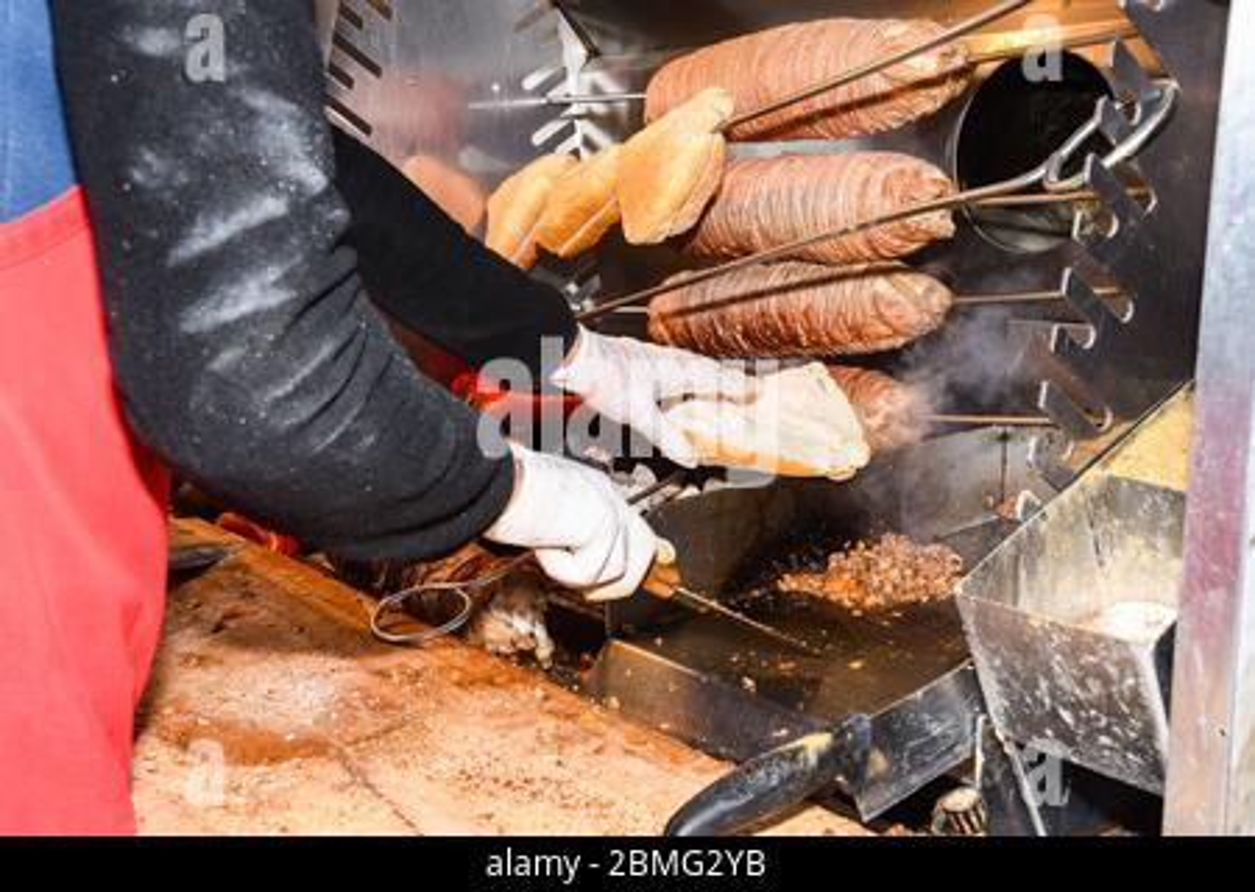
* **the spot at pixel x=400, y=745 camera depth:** 1.41 m
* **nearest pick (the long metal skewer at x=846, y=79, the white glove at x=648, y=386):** the long metal skewer
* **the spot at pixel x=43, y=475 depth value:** 1.16 m
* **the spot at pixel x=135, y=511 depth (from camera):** 1.23 m
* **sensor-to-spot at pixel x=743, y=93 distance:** 1.60 m
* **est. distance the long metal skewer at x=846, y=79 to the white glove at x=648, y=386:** 0.36 m
